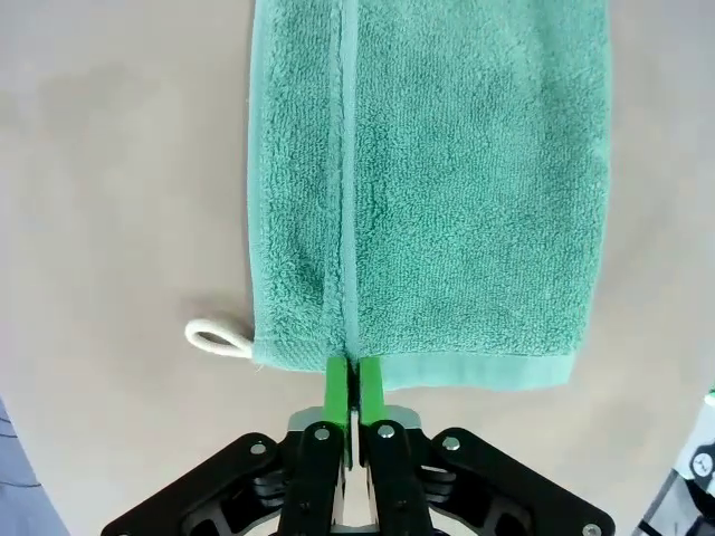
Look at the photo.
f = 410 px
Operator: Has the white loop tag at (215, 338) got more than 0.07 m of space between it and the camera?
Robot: yes
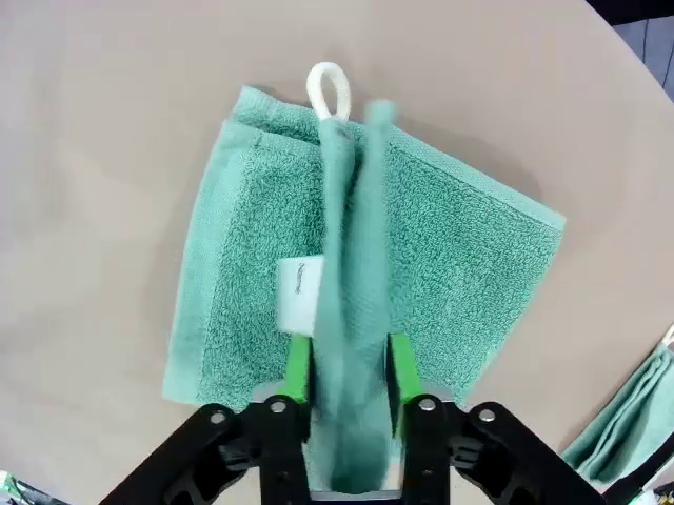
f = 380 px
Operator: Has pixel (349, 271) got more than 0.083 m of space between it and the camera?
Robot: yes
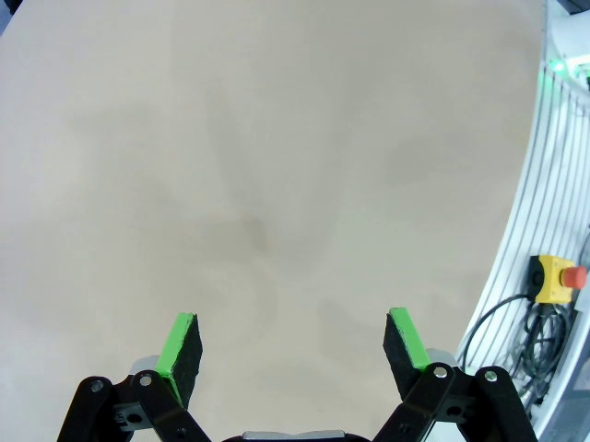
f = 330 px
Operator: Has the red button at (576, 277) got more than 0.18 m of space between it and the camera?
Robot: yes
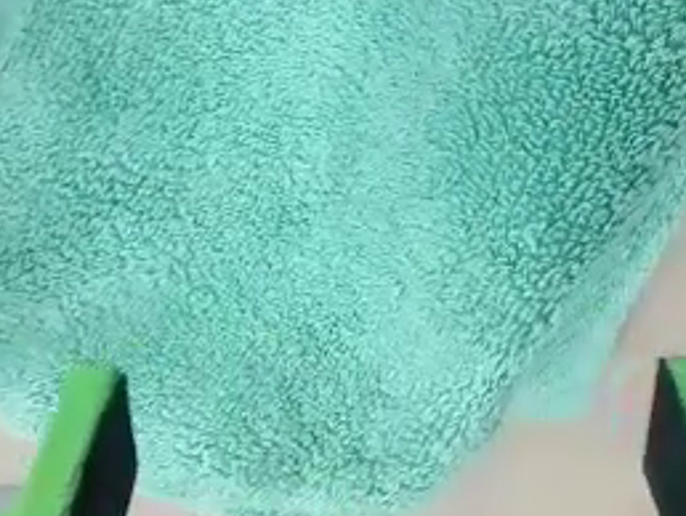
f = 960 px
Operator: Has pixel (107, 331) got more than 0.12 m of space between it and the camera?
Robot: yes
